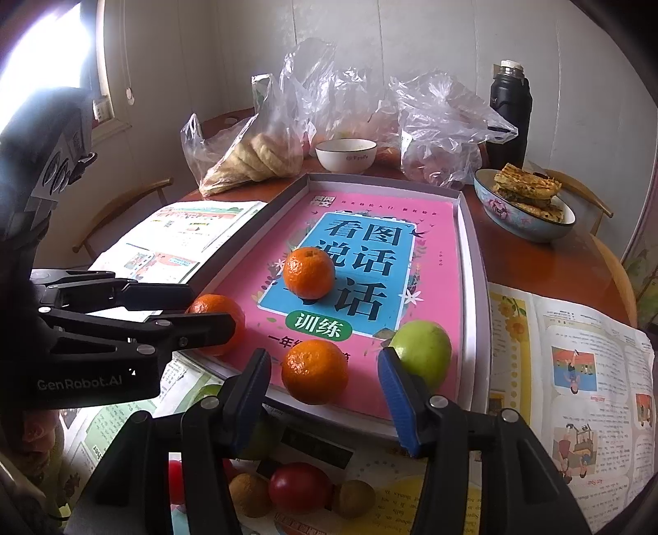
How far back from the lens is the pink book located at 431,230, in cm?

27

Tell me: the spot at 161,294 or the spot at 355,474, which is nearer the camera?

spot at 355,474

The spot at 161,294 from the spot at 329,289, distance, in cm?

13

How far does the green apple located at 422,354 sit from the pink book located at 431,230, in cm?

19

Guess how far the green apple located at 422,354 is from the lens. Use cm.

12

